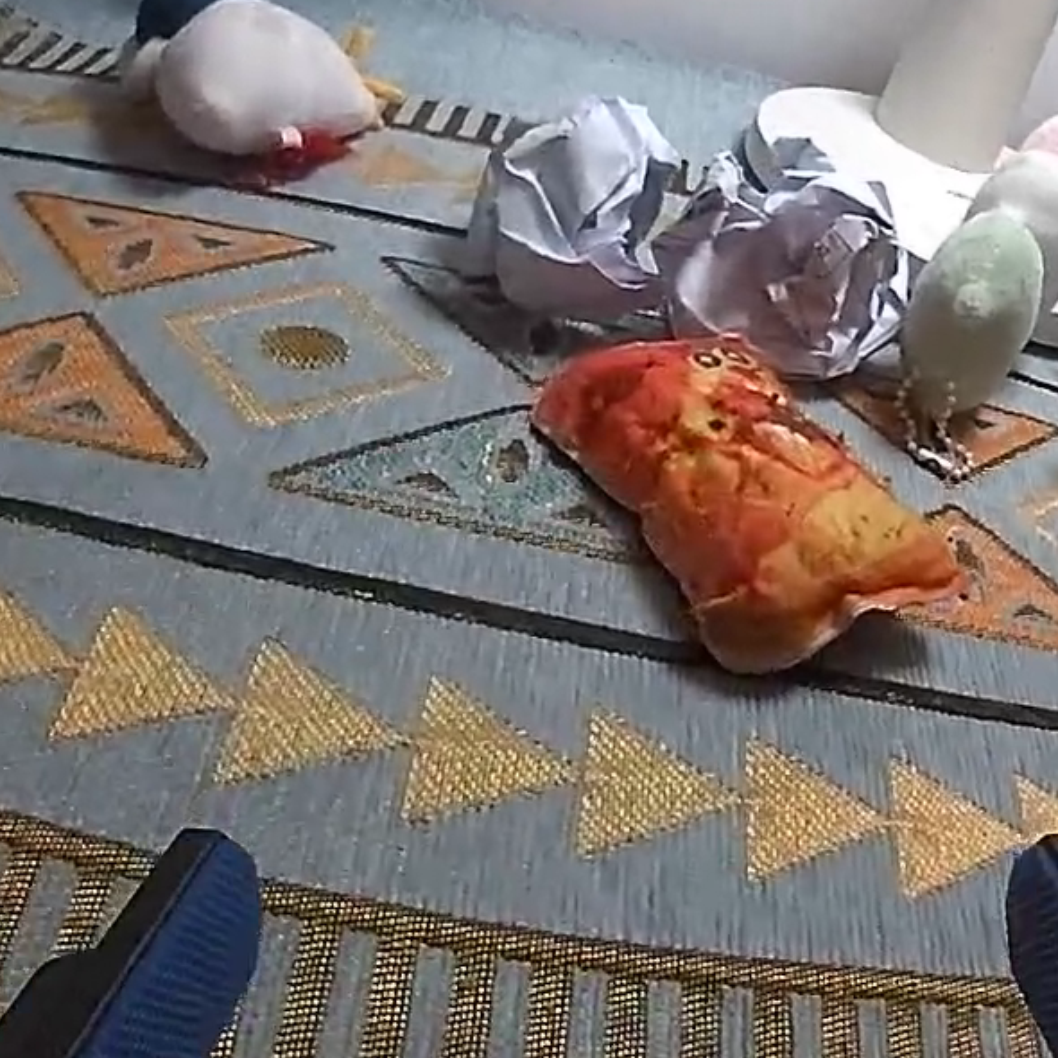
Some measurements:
(1) Is the orange plush snack bag near [779, 542] too wide for the fingers, given they open to 20 millimeters? Format: JSON
Solution: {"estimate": true}
(2) Find the orange plush snack bag near [779, 542] in the image. Is the small white plush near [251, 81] to the right or left of it? Format: JSON
Solution: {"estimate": "left"}
(3) On the screen, to get to the orange plush snack bag near [779, 542], which vertical direction does the small white plush need to take? Format: JSON
Solution: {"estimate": "down"}
